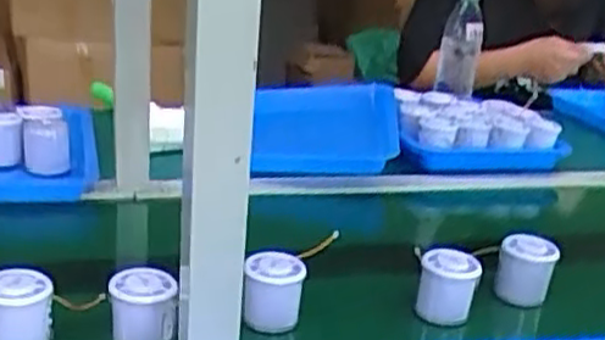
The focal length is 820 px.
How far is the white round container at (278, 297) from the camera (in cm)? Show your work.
Edges: (273, 250), (273, 334)
Actual span: about 7.7 cm
Span in pixels = 334 - 250 = 84 px
Distance from the camera = focal length * actual span / span in pixels = 820 * 7.7 / 84 = 75.2 cm
